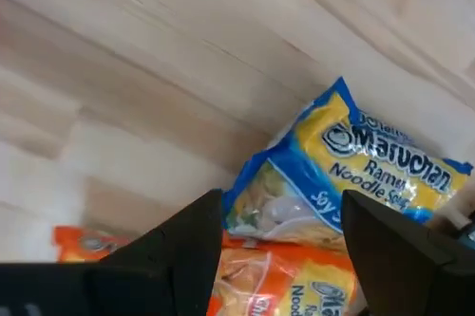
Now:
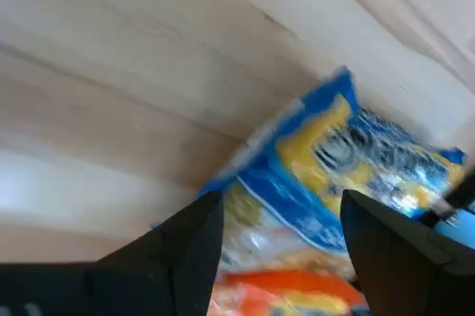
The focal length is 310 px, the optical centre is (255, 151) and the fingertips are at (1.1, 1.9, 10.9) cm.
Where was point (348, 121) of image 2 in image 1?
[350, 120]
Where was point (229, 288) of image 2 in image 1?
[258, 253]
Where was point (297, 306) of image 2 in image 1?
[314, 278]
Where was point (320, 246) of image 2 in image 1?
[332, 224]
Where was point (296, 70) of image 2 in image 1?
[314, 84]
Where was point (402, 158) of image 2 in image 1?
[401, 156]
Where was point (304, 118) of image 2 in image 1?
[312, 111]
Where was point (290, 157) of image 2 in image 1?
[303, 141]
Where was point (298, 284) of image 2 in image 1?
[314, 257]
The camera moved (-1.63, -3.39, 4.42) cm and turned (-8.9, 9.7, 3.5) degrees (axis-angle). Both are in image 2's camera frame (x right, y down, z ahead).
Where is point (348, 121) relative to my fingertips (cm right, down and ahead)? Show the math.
Same point in image 1: (350, 120)
Lens distortion: small
Corrected for the turn = (350, 120) rotated by (8.9, -9.7, -3.5) degrees = (293, 68)
Shift in x = 293 − 348 = -55 px
Pixels from centre = 293 − 255 = 38 px
Depth = (focal length × move right − pixels from centre × move ahead) / shift = (310 × (-1.63) − 38 × 4.42) / (-55) = (-505.3 − 167.96) / (-55) = -673.26 / (-55) = 12.2 cm
Right of the camera = (x − centre x) × depth / focal length = (348 − 255) × 12.2 / 310 = 3.7 cm
Down from the camera = (y − centre y) × depth / focal length = (121 − 151) × 12.2 / 310 = -1.2 cm
Offset = (right, down, depth) − fingertips = (3.7, -1.2, 12.2) − (1.1, 1.9, 10.9) = (2.6, -3.1, 1.3) cm
Would the fingertips close on that exact spot? no
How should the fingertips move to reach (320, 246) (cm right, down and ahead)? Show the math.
Same point in image 1: (332, 224)
Lens distortion: small
Corrected for the turn = (332, 224) rotated by (8.9, -9.7, -3.5) degrees = (280, 170)
Shift in y = 170 − 246 = -76 px
Pixels from centre = 170 − 151 = 19 px
Depth = (focal length × move down − pixels from centre × move ahead) / shift = (310 × (-3.39) − 19 × 4.42) / (-76) = (-1050.9 − 83.98) / (-76) = -1134.88 / (-76) = 14.9 cm
Right of the camera = (x − centre x) × depth / focal length = (320 − 255) × 14.9 / 310 = 3.1 cm
Down from the camera = (y − centre y) × depth / focal length = (246 − 151) × 14.9 / 310 = 4.6 cm
Offset = (right, down, depth) − fingertips = (3.1, 4.6, 14.9) − (1.1, 1.9, 10.9) = (2.0, 2.7, 4.0) cm
Would the fingertips close on that exact spot? no
